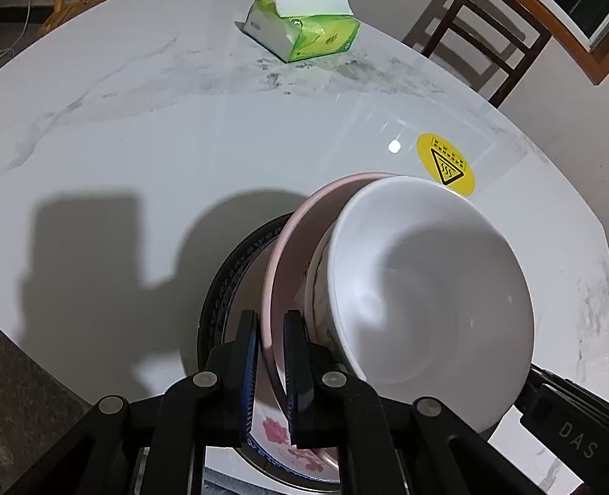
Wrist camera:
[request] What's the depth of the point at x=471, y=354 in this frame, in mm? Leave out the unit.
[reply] 142
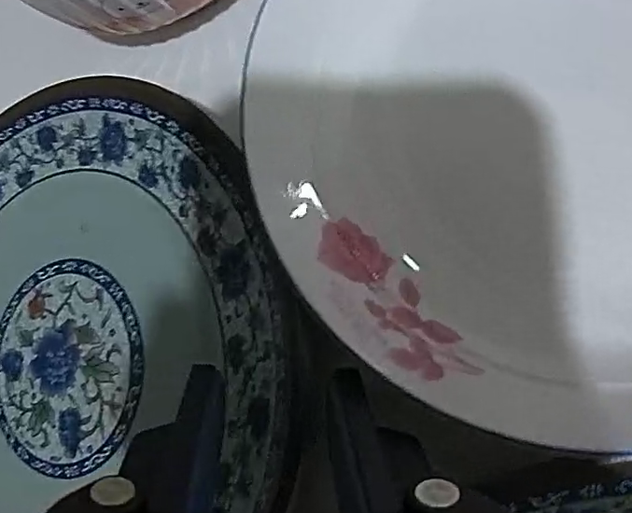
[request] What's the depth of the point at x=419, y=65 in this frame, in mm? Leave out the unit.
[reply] 155
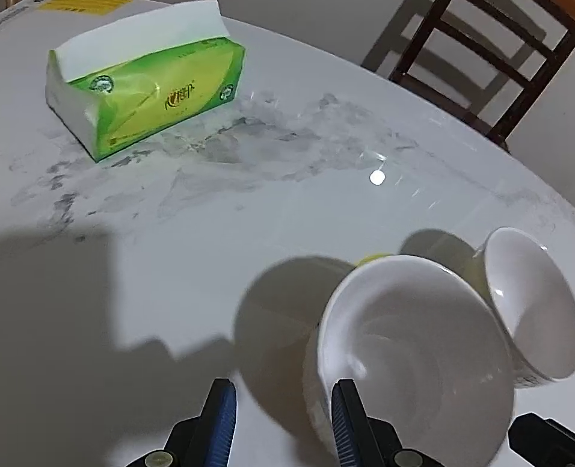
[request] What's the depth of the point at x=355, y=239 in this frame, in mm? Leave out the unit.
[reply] 262
